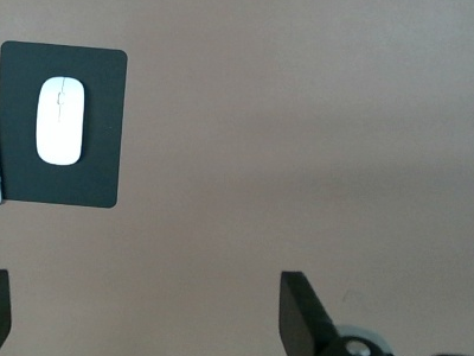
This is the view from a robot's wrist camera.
**Would you say the white mouse is narrower than 3.6 centimeters? Reply YES or NO.**
NO.

**Without touching the camera, which way should the white mouse be moved sideways so that it's centred horizontally in the frame?**
Right.

